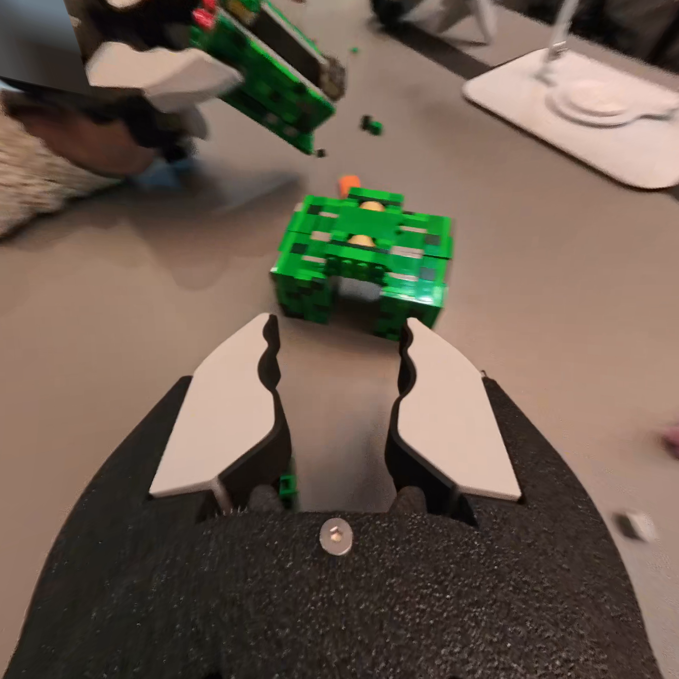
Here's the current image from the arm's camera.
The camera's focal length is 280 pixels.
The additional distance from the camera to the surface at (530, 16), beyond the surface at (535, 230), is 69.5 inches.
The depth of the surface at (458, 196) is 9.8 inches.
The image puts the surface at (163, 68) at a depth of 6.3 inches.
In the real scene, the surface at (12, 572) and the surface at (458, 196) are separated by 14.8 inches, point to point.
